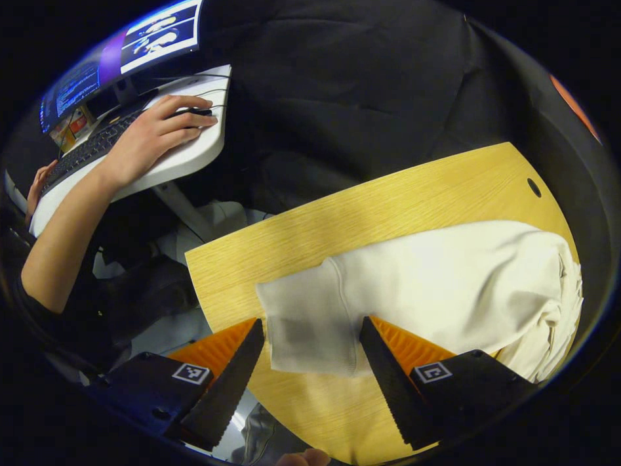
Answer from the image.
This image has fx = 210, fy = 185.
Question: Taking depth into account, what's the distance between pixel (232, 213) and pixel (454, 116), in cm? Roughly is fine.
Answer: 112

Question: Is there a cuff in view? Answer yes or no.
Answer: yes

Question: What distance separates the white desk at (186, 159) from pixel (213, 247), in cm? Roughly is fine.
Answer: 12

